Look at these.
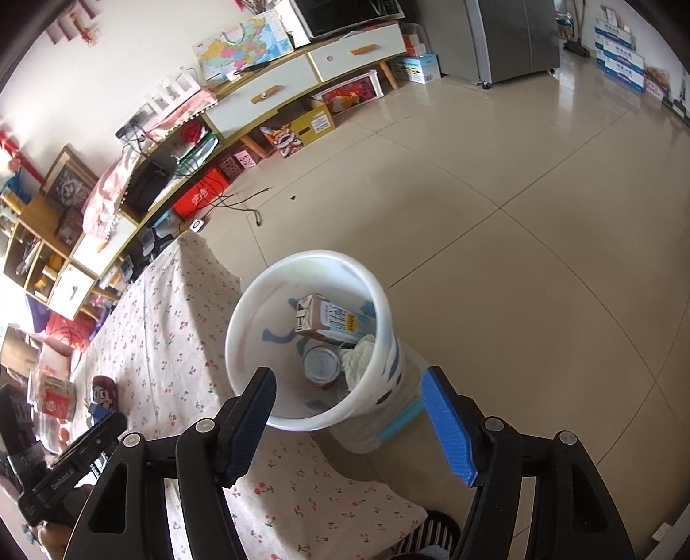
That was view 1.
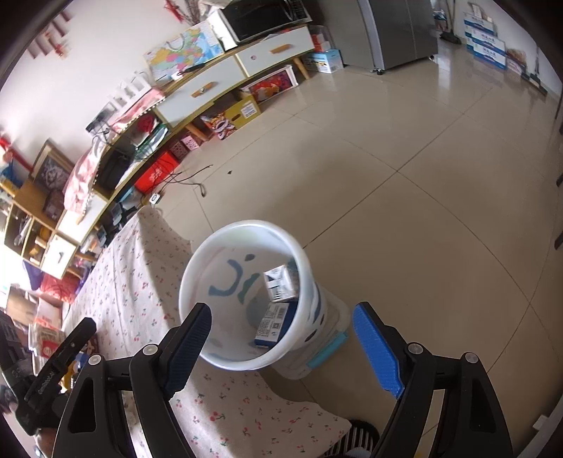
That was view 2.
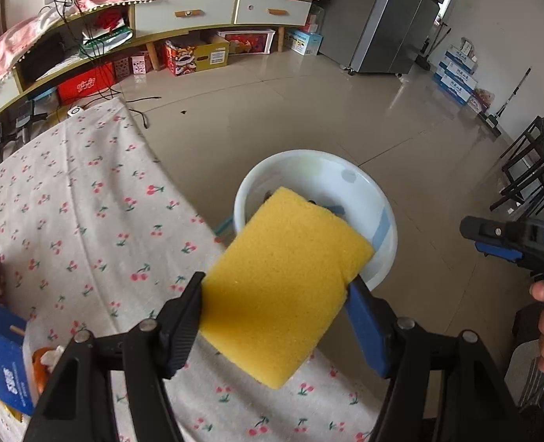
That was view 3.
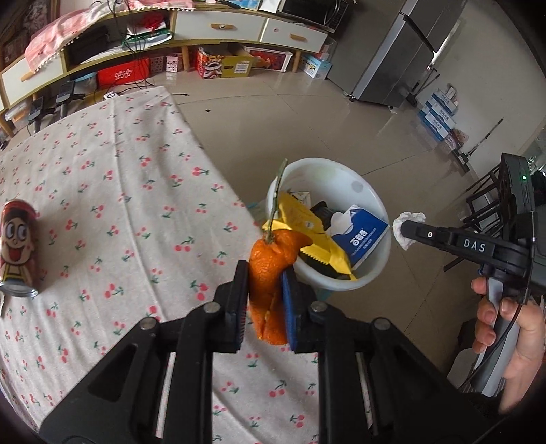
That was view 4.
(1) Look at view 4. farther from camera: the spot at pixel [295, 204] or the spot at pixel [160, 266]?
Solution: The spot at pixel [295, 204].
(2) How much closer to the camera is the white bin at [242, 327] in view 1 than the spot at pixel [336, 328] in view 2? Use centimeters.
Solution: 5.7 cm.
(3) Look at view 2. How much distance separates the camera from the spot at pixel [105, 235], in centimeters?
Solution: ~94.4 cm.
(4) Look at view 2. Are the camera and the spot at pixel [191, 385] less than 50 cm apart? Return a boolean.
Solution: True
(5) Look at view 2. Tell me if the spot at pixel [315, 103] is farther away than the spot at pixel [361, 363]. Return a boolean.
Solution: True
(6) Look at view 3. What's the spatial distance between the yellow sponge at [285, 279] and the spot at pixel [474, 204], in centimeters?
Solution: ~124.0 cm.
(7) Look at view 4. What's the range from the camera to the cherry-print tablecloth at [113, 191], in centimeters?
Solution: ~17.4 cm.
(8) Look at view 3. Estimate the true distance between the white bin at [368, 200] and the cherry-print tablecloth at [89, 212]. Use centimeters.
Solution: ~32.5 cm.
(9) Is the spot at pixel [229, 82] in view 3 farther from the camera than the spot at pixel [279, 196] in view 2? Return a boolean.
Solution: True
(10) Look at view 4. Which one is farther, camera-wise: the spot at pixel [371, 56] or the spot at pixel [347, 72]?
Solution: The spot at pixel [347, 72].
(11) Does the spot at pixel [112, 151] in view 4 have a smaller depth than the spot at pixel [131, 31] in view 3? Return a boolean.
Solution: True
